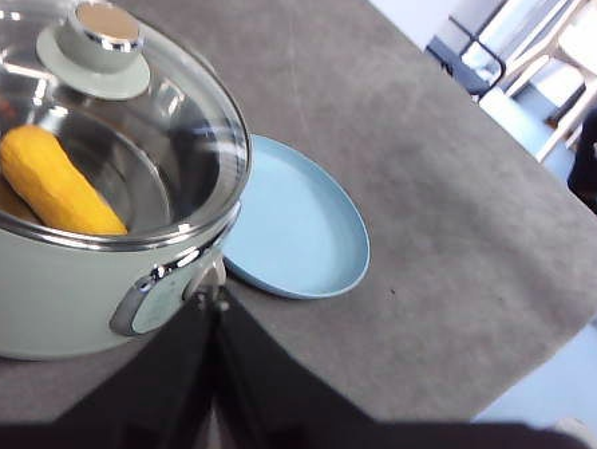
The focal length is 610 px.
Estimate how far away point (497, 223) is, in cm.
76.6
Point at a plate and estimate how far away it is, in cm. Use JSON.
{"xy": [299, 236], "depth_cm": 58.2}
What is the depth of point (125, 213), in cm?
47.6
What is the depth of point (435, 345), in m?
0.566
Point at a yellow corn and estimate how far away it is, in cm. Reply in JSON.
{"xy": [36, 168], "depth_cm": 39.9}
